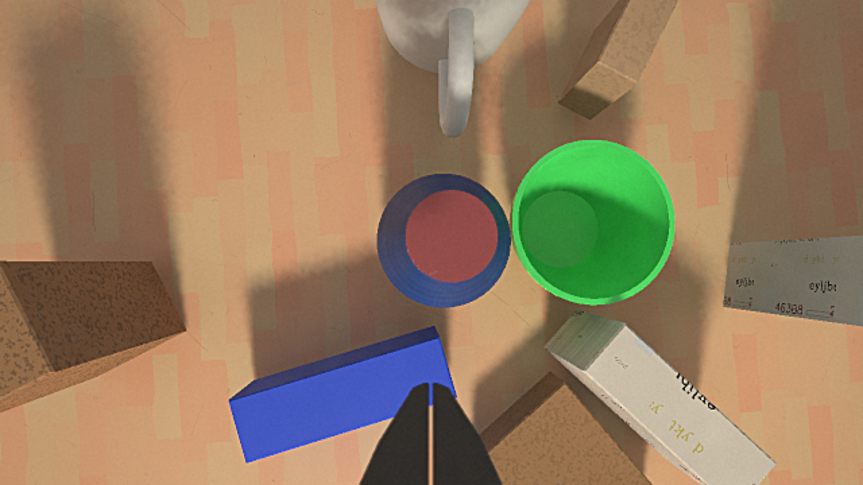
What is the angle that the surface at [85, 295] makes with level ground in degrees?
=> 90
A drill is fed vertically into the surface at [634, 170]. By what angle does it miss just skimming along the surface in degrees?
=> 7
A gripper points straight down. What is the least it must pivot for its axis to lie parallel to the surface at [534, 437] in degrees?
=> 90
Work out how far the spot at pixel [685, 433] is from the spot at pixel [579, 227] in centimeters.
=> 11.1
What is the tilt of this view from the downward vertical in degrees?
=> 4
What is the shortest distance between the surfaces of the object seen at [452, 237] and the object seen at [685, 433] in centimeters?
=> 5.3
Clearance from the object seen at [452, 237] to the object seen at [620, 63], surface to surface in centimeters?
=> 7.6
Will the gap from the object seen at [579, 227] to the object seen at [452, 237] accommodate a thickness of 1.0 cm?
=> No.
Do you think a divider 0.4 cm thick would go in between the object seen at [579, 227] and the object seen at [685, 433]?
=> Yes.
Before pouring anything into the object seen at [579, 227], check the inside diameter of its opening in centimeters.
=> 6.7
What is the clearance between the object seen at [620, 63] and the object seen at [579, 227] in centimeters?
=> 2.5
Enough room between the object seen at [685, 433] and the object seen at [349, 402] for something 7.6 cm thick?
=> No.
